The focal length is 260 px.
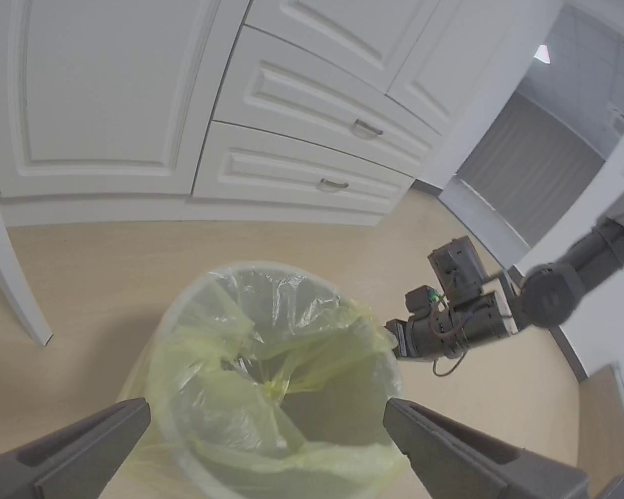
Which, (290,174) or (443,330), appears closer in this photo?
(443,330)

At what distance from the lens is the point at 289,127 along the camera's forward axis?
556mm

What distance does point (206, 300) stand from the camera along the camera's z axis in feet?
0.70

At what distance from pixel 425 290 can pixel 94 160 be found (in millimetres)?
587

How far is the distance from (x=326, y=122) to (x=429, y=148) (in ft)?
1.58

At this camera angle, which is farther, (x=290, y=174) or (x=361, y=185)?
(x=361, y=185)

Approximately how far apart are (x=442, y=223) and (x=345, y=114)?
153.4 cm

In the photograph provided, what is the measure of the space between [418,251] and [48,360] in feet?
4.28

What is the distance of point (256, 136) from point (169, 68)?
0.23m

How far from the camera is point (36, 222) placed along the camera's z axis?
1.182 ft

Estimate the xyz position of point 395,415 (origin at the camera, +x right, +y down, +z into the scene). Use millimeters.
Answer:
(33, 60, 85)

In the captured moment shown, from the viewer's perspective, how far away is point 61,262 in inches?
13.77

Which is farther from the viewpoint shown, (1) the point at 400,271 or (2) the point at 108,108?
(1) the point at 400,271

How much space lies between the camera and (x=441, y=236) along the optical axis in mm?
1597

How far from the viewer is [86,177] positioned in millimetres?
375

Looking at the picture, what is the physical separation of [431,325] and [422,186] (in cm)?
224.0

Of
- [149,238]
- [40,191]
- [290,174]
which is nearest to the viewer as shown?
[40,191]

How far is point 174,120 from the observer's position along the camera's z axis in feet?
1.35

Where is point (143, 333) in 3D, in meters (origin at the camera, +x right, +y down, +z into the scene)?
(-0.271, 0.135, 0.353)

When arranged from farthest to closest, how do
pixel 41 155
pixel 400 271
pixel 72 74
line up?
pixel 400 271
pixel 41 155
pixel 72 74

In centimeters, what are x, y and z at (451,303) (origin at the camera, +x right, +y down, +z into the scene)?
(16.6, 6.0, 29.1)

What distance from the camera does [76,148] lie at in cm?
33.1

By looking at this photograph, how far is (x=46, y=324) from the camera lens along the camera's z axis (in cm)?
24.8
